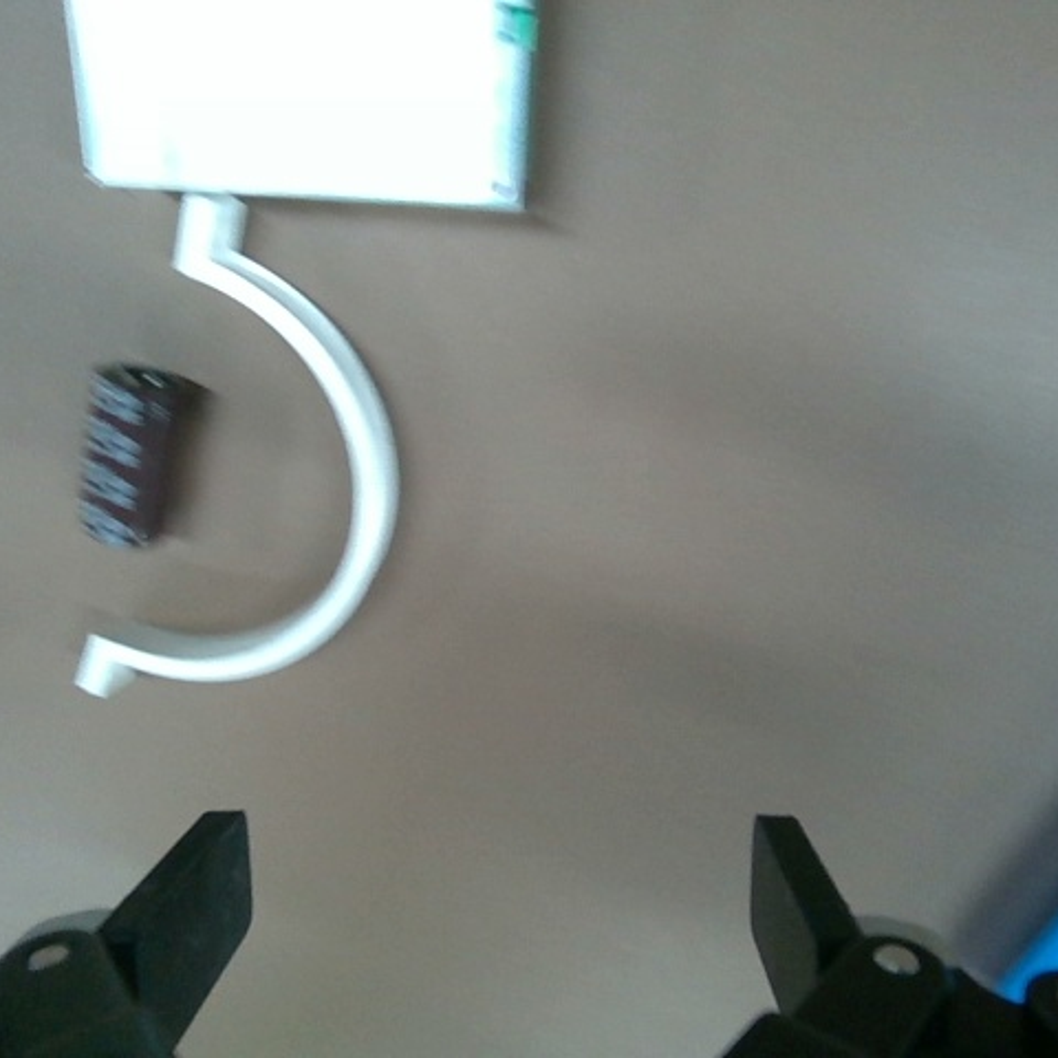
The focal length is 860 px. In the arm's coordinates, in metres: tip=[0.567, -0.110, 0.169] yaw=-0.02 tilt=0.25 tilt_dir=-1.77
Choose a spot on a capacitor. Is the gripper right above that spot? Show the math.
Capacitor: at (137, 455)
Where the gripper would land: (545, 550)
Error right in the image ≈ -0.141 m
Error up in the image ≈ 0.046 m
Image right, in the arm's axes = (cos(yaw), sin(yaw)) = (cos(-0.02), sin(-0.02)) = (1.000, -0.020)
Image up, in the arm's axes = (-sin(yaw), cos(yaw)) = (0.020, 1.000)
Move = error right * image right + error up * image up = -0.141 * (1.000, -0.020) + 0.046 * (0.020, 1.000) = (-0.140, 0.049) m
Goal = tip + move = (0.567, -0.110) + (-0.140, 0.049) = (0.427, -0.061) m
Length of the move = sqrt((-0.140)^2 + 0.049^2) = 0.148 m
Lined up (within 0.02 m)? 0.148 >= 0.02, so no
